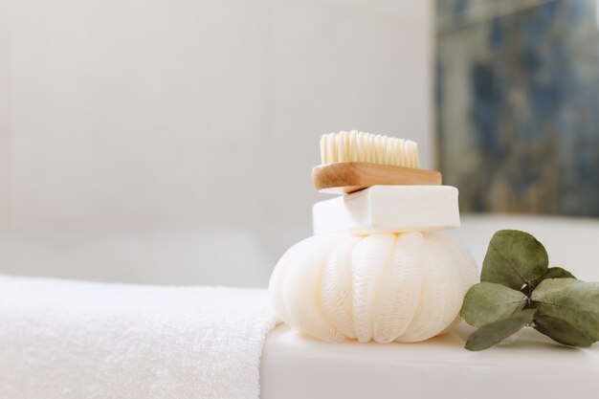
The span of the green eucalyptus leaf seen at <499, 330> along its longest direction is 46 mm.
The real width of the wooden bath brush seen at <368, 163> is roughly 36 mm.
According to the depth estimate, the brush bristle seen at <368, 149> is 700 mm from the camera.
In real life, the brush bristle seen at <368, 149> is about 67 mm long.
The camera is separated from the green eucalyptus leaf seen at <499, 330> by 603 mm.
